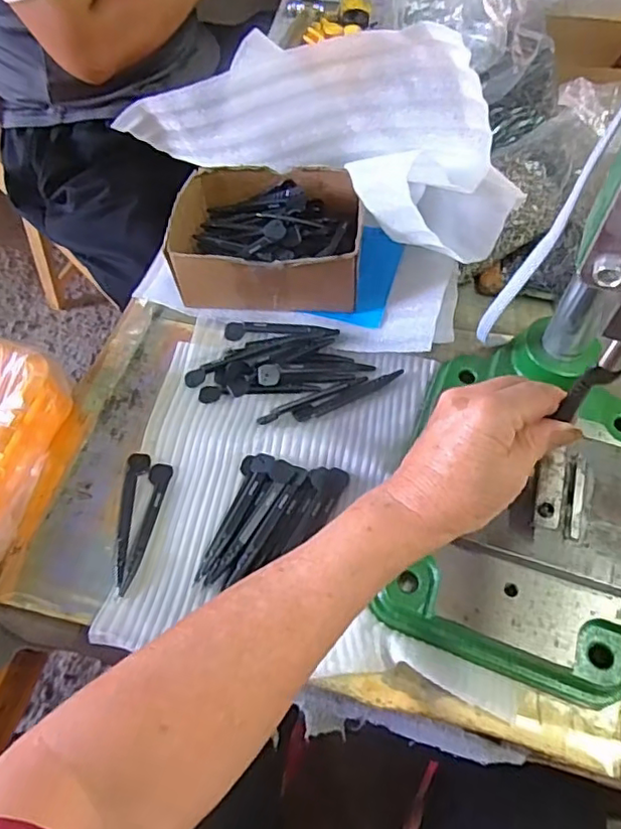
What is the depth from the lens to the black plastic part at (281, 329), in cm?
52.7
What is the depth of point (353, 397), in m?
0.49
